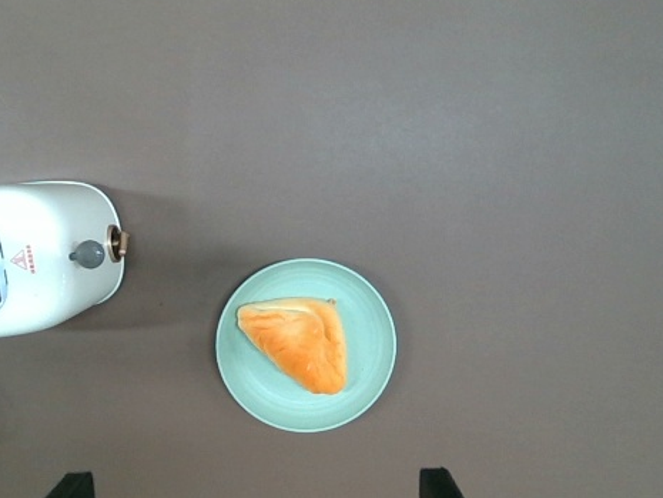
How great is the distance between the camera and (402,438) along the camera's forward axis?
0.647 metres

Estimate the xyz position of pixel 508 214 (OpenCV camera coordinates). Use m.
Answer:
(0.196, -0.038, 0.625)

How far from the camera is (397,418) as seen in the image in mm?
643

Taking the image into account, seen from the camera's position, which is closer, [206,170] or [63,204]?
[63,204]

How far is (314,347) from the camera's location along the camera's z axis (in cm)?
58.4

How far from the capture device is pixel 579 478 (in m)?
0.667

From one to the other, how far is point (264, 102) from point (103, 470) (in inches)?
18.45

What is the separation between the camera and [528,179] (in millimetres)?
623

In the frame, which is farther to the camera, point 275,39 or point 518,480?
point 518,480

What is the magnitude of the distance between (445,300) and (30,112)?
0.502 metres

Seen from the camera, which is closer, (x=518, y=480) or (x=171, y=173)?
(x=171, y=173)

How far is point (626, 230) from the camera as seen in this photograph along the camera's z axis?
2.087 ft

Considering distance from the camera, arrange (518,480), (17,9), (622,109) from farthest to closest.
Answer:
(518,480), (622,109), (17,9)

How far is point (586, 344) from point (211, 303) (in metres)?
0.435

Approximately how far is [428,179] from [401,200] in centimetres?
3.7

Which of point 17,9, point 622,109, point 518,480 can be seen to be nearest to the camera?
point 17,9

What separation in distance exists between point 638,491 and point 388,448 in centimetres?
31.2

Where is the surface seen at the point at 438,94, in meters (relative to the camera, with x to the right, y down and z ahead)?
(0.114, -0.165, 0.606)

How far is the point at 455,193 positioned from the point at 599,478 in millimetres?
391

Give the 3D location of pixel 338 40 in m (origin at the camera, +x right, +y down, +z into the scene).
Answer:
(0.007, -0.220, 0.593)

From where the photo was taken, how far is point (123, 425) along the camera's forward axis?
0.623 m

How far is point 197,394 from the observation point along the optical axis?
0.625 m

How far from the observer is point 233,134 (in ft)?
1.956
